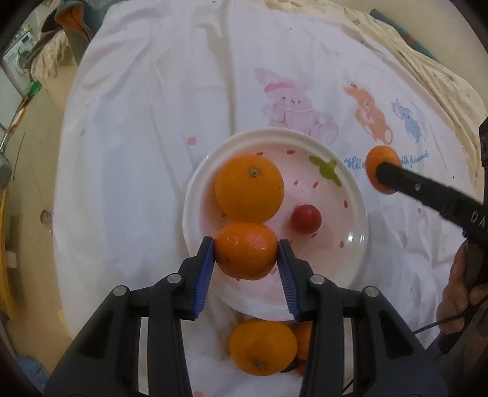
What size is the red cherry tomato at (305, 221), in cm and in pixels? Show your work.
Physical span ≈ 2.9 cm
Edge pixels: (305, 204), (305, 233)
Span in the image = 233 − 204 = 29 px
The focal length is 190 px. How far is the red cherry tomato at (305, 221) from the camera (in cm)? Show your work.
Distance = focal length × physical span ÷ span in the image = 190 × 2.9 ÷ 29 = 19.0 cm
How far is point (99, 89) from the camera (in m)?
0.17
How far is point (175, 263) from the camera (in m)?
0.15
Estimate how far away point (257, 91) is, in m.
0.24
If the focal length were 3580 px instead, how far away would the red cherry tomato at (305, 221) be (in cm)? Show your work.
Distance = focal length × physical span ÷ span in the image = 3580 × 2.9 ÷ 29 = 358.0 cm
